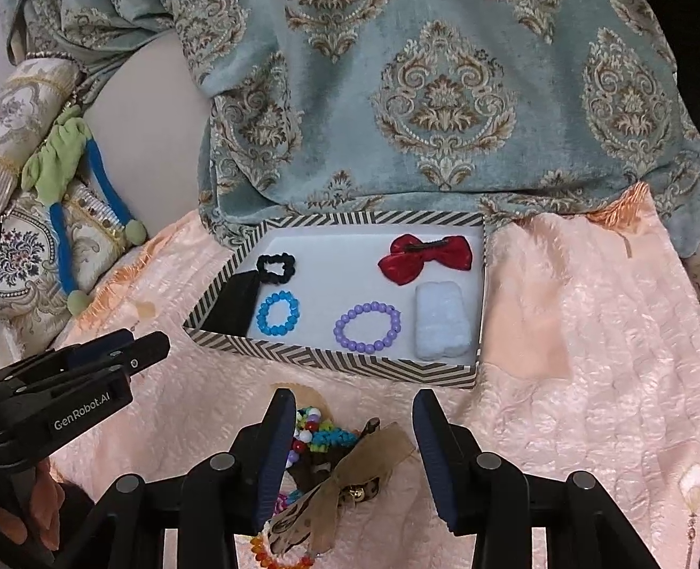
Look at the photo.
**Question:** Depth of the spot at pixel (146, 417) from the viewer?
[A] 30.3 centimetres [B] 19.1 centimetres
**Answer:** A

**Question:** Could you estimate how far the spot at pixel (92, 228) is from the camera?
[A] 69.0 centimetres [B] 40.1 centimetres
**Answer:** A

**Question:** Depth estimate for the spot at pixel (360, 195), please.
[A] 104.7 centimetres [B] 50.2 centimetres [C] 218.3 centimetres
**Answer:** B

**Question:** between the spot at pixel (509, 103) and the spot at pixel (142, 298) which is further from camera
[A] the spot at pixel (142, 298) [B] the spot at pixel (509, 103)
**Answer:** A

**Question:** Depth reading at the spot at pixel (256, 249)?
[A] 48.5 centimetres [B] 24.3 centimetres
**Answer:** A

**Question:** What is the depth value of the spot at pixel (141, 196)?
[A] 74.7 centimetres [B] 225.9 centimetres [C] 392.8 centimetres [D] 129.9 centimetres
**Answer:** A

